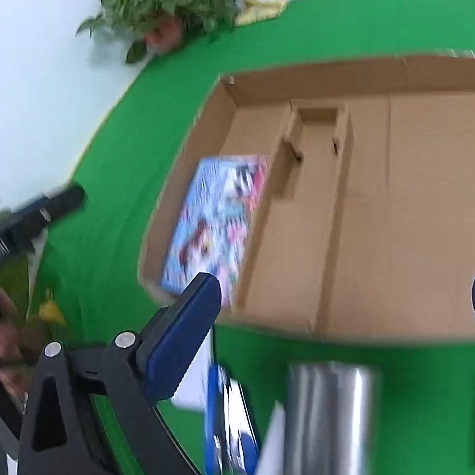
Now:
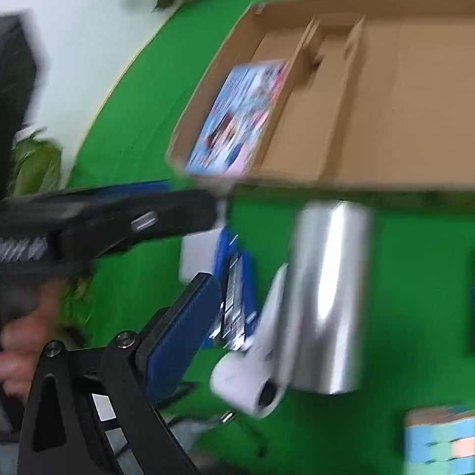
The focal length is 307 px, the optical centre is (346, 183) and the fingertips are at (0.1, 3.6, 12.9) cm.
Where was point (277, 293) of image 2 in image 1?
[279, 439]
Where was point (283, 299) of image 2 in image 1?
[285, 451]
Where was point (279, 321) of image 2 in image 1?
[283, 472]
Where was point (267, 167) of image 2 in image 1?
[250, 310]
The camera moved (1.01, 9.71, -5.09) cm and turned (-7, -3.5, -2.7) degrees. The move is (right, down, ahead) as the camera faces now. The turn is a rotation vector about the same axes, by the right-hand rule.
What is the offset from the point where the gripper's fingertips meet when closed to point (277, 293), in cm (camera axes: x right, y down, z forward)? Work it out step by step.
In image 1: (279, 439)
Lens distortion: too large to triangulate
Estimated depth ≈ 29.6 cm
Right of the camera ≈ -7.0 cm
Down from the camera ≈ 11.4 cm
From the fingertips = (right, down, depth) - fingertips = (-7.0, 11.4, 29.6) - (0.1, 3.6, 12.9) = (-7.1, 7.8, 16.7) cm
Between the fingers? no
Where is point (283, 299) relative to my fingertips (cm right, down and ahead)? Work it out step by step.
In image 1: (285, 451)
Lens distortion: too large to triangulate
Estimated depth ≈ 26.0 cm
Right of the camera ≈ -5.7 cm
Down from the camera ≈ 10.5 cm
From the fingertips = (right, down, depth) - fingertips = (-5.7, 10.5, 26.0) - (0.1, 3.6, 12.9) = (-5.8, 6.9, 13.1) cm
Between the fingers? no
